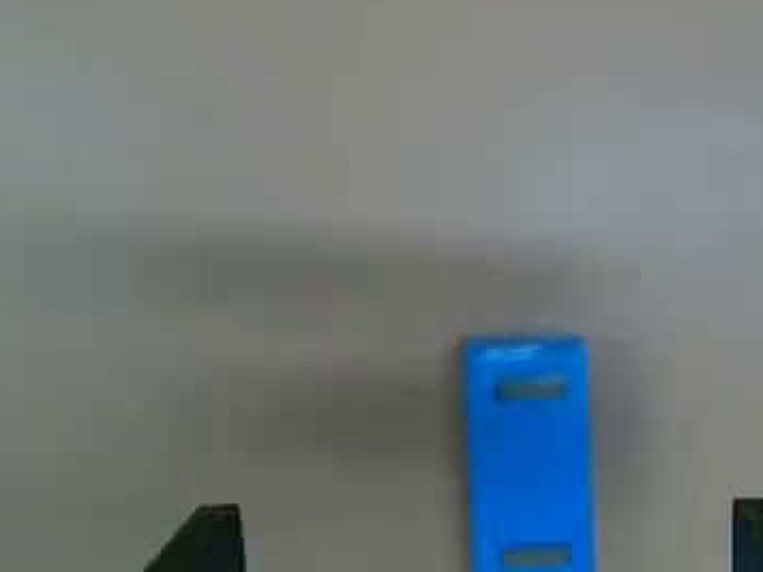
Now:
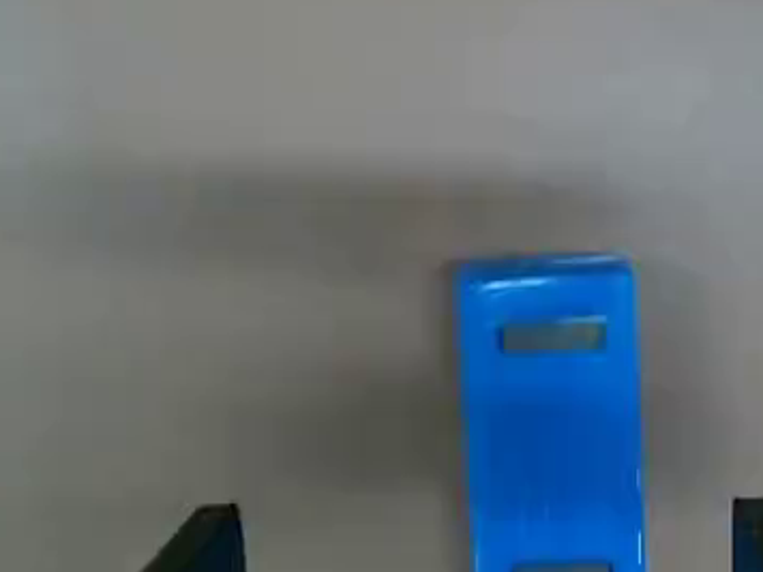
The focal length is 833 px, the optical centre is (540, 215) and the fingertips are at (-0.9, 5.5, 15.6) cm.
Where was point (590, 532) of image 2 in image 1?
[557, 523]
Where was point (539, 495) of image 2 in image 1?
[521, 498]
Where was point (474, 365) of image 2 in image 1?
[477, 409]
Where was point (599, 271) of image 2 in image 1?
[563, 346]
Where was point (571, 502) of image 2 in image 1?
[543, 502]
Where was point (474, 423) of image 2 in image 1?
[476, 447]
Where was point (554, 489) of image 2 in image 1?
[531, 494]
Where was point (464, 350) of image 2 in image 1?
[470, 399]
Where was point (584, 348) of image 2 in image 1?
[552, 398]
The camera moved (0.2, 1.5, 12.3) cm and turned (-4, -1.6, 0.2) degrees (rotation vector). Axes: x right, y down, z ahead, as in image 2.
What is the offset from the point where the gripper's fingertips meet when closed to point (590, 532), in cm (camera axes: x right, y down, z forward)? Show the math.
Same point in image 1: (557, 523)
Lens distortion: small
Without the rotation = (557, 523) rotated by (4, 1.6, -0.2) degrees = (581, 459)
Shift in y = 459 - 532 = -73 px
Pixels from centre = 459 - 215 = 244 px
Depth = (focal length * move down - pixels from centre * move ahead) / shift = (833 * 1.5 - 244 * 12.3) / (-73) = (1249.5 - 3001.2) / (-73) = -1751.7 / (-73) = 24.0 cm
Right of the camera = (x - centre x) * depth / focal length = (590 - 540) * 24.0 / 833 = 1.4 cm
Down from the camera = (y - centre y) * depth / focal length = (532 - 215) * 24.0 / 833 = 9.1 cm
From the fingertips = (right, down, depth) - fingertips = (1.4, 9.1, 24.0) - (-0.9, 5.5, 15.6) = (2.3, 3.6, 8.4) cm
Between the fingers? no
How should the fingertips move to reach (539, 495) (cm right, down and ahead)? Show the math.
Same point in image 1: (521, 498)
Lens distortion: small
Without the rotation = (521, 498) rotated by (4, 1.6, -0.2) degrees = (545, 434)
Shift in y = 434 - 495 = -61 px
Pixels from centre = 434 - 215 = 219 px
Depth = (focal length * move down - pixels from centre * move ahead) / shift = (833 * 1.5 - 219 * 12.3) / (-61) = (1249.5 - 2693.7) / (-61) = -1444.2 / (-61) = 23.7 cm
Right of the camera = (x - centre x) * depth / focal length = (539 - 540) * 23.7 / 833 = 0.0 cm
Down from the camera = (y - centre y) * depth / focal length = (495 - 215) * 23.7 / 833 = 8.0 cm
From the fingertips = (right, down, depth) - fingertips = (0.0, 8.0, 23.7) - (-0.9, 5.5, 15.6) = (0.9, 2.5, 8.1) cm
Between the fingers? no
